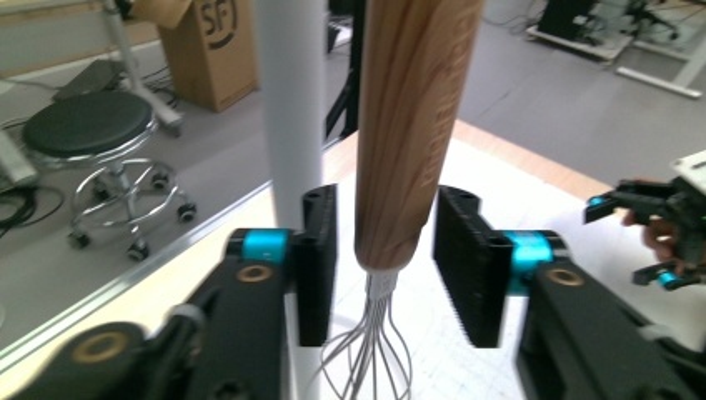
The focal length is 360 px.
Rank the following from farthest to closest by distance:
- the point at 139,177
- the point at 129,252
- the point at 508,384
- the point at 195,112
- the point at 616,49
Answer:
the point at 616,49
the point at 195,112
the point at 139,177
the point at 129,252
the point at 508,384

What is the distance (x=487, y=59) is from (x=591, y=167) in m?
1.362

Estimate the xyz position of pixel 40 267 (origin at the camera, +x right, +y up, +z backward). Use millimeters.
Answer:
(-997, -214, -1143)

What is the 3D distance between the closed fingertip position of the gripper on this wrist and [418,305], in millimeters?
346

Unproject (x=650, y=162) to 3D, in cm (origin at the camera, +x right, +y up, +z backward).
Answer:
(173.9, 22.1, -209.9)

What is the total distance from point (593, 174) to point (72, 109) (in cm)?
229.4

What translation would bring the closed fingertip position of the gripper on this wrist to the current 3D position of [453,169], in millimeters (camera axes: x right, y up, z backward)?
(166, 62, -518)

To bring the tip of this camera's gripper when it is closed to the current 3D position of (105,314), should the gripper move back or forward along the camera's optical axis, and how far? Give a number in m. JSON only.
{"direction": "forward", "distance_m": 0.291}

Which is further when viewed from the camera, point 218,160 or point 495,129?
point 495,129

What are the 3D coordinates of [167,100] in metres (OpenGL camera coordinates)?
(-0.982, 0.525, -1.898)

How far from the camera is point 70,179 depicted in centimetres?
141.9

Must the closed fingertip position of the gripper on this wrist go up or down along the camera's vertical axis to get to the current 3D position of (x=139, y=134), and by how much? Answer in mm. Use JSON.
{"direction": "up", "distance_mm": 187}

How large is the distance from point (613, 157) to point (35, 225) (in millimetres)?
2779

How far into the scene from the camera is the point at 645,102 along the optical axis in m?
2.676

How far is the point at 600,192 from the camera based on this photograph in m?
0.644

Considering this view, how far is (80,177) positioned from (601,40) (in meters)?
4.078

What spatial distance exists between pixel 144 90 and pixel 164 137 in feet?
0.981

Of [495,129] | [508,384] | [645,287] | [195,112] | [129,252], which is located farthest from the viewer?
[495,129]

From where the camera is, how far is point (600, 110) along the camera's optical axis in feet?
8.211

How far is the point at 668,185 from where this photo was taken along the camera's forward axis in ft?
1.393

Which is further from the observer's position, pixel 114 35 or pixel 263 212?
pixel 114 35

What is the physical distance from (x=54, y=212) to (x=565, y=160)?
239.3cm

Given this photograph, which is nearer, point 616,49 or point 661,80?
point 661,80

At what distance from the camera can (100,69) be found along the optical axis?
6.408ft

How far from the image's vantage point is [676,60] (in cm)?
332.7

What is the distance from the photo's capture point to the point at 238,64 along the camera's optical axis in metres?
1.872

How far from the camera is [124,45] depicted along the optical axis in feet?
5.404
